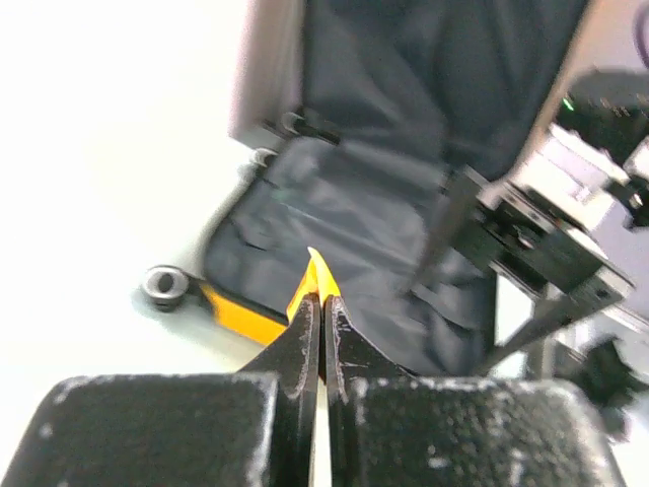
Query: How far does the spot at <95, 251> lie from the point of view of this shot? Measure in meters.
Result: 0.589 m
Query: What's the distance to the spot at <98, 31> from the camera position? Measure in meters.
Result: 0.432 m
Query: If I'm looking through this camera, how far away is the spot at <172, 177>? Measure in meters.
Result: 0.723 m
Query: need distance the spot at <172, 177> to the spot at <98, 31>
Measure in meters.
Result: 0.313 m
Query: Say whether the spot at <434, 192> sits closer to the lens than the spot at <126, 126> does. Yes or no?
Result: No
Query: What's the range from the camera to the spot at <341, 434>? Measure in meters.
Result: 0.048 m
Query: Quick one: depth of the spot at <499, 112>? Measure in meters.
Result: 0.679 m
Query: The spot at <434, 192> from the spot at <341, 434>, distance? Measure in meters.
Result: 0.752 m
